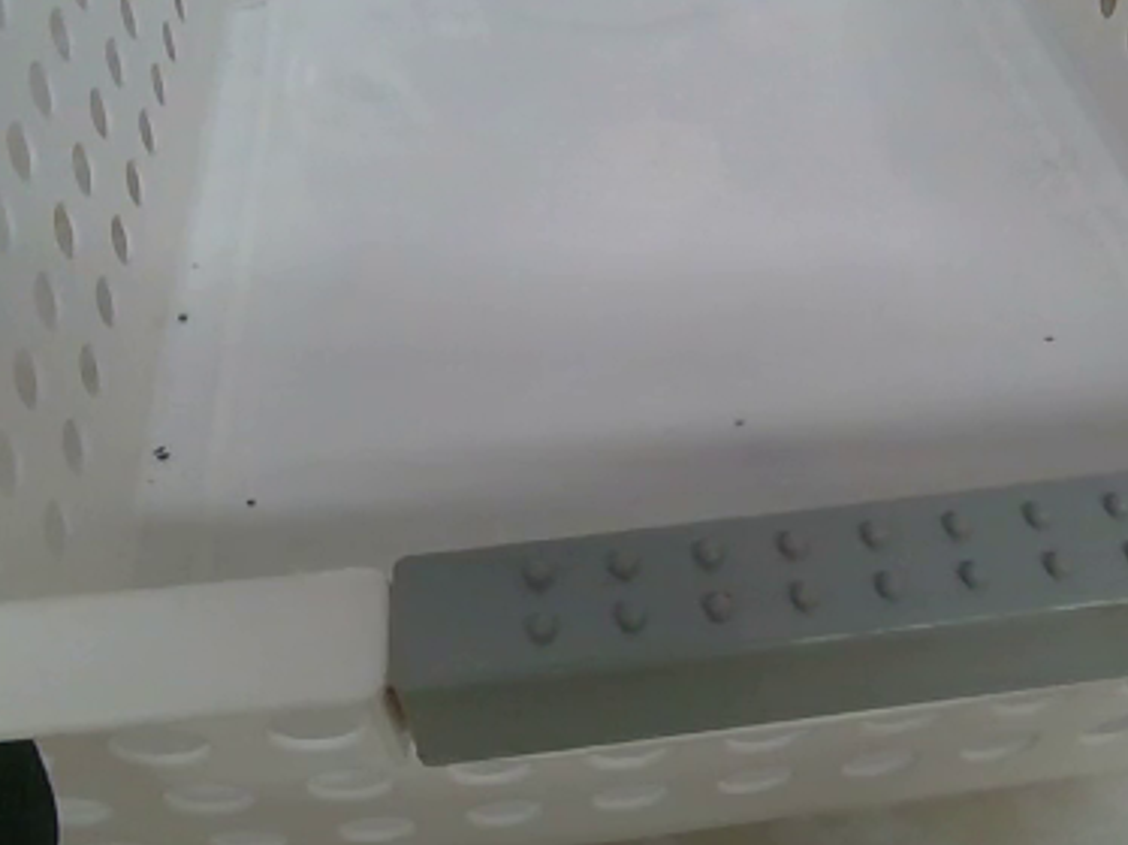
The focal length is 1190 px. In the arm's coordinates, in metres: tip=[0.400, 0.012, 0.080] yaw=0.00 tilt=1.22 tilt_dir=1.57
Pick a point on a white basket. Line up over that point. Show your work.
White basket: at (990, 61)
Spot straight below the gripper: (635, 790)
Error right in the image ≈ 0.079 m
Error up in the image ≈ 0.188 m
Image right, in the arm's axes = (cos(yaw), sin(yaw)) = (cos(0.00), sin(0.00)) = (1.000, 0.000)
Image up, in the arm's axes = (-sin(yaw), cos(yaw)) = (0.000, 1.000)
Move = error right × image right + error up × image up = 0.079 × (1.000, 0.000) + 0.188 × (0.000, 1.000) = (0.079, 0.188) m
Goal = tip + move = (0.400, 0.012) + (0.079, 0.188) = (0.479, 0.200) m
Distance to move = √(0.079² + 0.188²) = 0.204 m
Lined up to begin with (within 0.02 m)? 0.204 ≥ 0.02, so no
